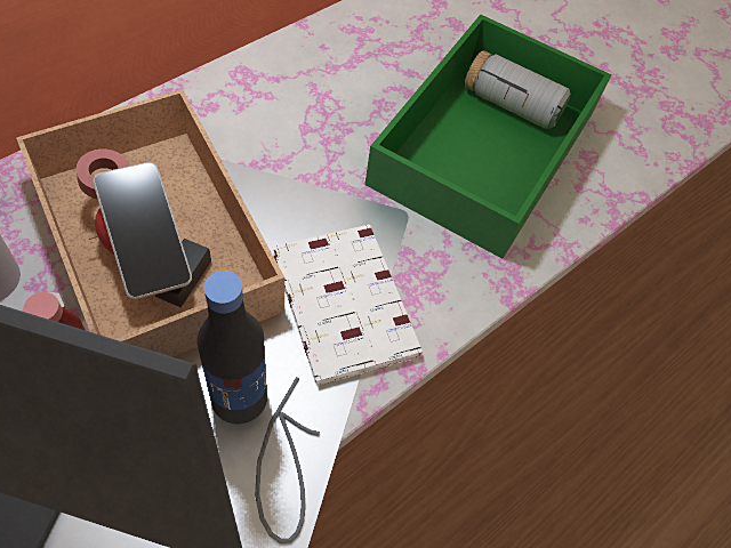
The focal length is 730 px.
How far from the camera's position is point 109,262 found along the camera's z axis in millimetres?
848

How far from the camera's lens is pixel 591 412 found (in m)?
1.492

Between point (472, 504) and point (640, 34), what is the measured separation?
86.7 centimetres

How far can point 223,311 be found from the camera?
0.587m

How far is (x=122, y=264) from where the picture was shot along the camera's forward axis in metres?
0.783

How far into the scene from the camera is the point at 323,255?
0.866 metres

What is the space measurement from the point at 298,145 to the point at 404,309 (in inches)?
11.15

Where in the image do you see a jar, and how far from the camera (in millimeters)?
(517,89), 987 millimeters

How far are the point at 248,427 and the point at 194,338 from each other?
0.368 ft

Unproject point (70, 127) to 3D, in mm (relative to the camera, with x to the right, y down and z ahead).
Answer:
(-347, -172, 859)

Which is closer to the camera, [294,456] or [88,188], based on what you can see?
[294,456]

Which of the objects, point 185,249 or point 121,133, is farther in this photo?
point 121,133

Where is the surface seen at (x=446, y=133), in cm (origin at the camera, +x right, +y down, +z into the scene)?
(11.0, -19.3, 100.3)

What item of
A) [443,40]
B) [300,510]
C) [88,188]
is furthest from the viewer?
[443,40]

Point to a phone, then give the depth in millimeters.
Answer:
(142, 230), 798 millimeters

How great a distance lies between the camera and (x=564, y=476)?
141.7 cm

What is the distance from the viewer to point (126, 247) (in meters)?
0.789

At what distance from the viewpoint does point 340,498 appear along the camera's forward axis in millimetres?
1356

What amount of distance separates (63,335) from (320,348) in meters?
0.540
